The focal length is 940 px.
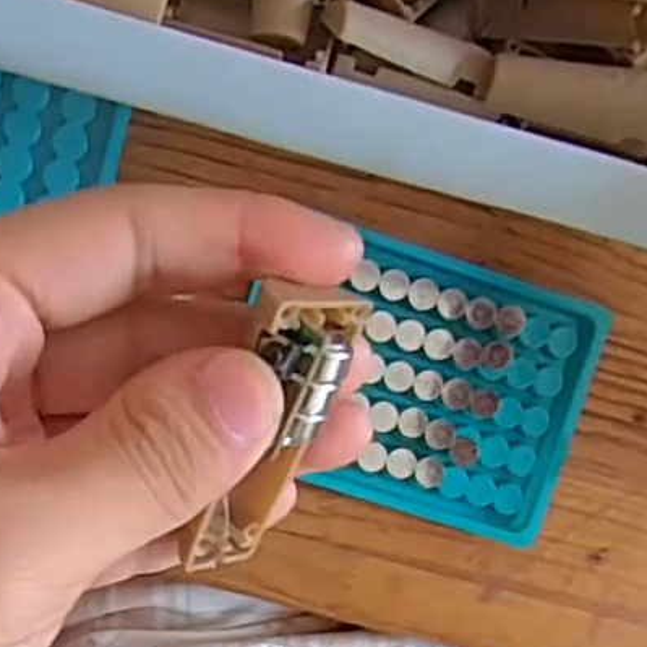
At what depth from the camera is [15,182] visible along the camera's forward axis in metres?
0.30

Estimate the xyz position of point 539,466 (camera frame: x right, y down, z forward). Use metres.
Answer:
(0.081, 0.055, 0.362)

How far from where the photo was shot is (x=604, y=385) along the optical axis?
0.37m

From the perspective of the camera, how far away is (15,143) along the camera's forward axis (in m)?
0.30

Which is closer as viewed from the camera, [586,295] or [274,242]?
[274,242]

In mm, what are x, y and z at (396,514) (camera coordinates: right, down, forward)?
(28, 74, 360)

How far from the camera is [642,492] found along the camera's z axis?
37.9 centimetres

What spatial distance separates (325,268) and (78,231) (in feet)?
0.12

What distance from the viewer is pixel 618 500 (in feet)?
1.23

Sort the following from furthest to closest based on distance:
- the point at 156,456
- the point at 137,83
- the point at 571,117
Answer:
1. the point at 571,117
2. the point at 137,83
3. the point at 156,456

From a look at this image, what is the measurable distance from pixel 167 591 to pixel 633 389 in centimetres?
20.0

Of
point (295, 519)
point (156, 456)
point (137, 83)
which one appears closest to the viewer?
point (156, 456)

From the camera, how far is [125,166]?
0.34m

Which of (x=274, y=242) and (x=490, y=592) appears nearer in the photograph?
(x=274, y=242)

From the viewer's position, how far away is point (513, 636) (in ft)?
1.20

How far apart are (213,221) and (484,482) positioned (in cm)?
24.8

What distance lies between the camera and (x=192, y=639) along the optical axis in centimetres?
36.4

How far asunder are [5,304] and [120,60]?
0.359ft

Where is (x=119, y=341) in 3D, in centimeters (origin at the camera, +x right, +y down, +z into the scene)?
(-3.2, 0.3, 14.6)

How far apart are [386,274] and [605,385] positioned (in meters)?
0.10

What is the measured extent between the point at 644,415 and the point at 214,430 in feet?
0.94

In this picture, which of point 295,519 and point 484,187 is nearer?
point 484,187

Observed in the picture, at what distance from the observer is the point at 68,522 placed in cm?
11.4
